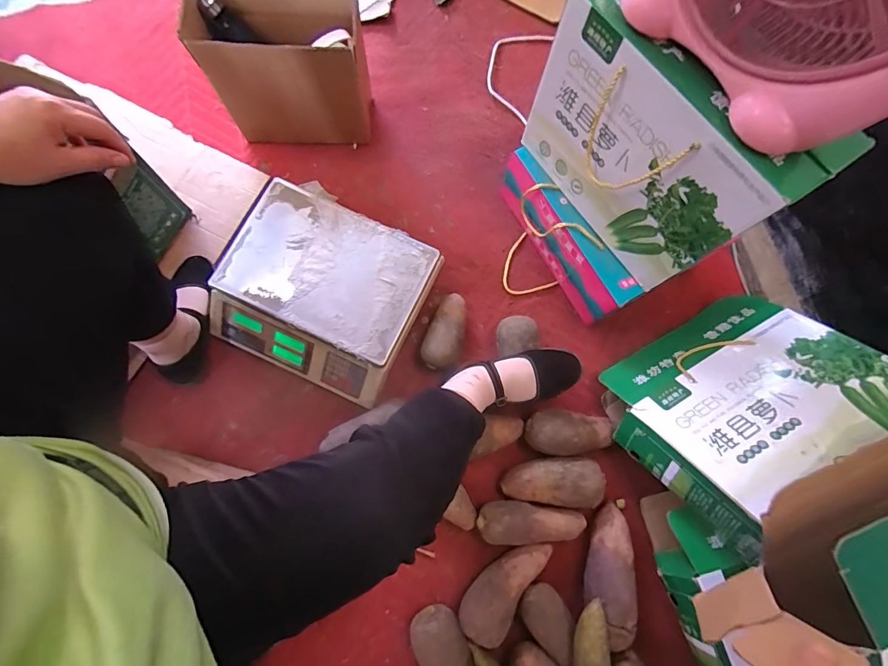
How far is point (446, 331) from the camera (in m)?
0.710
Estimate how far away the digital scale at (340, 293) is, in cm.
73.2
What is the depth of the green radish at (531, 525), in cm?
67.4
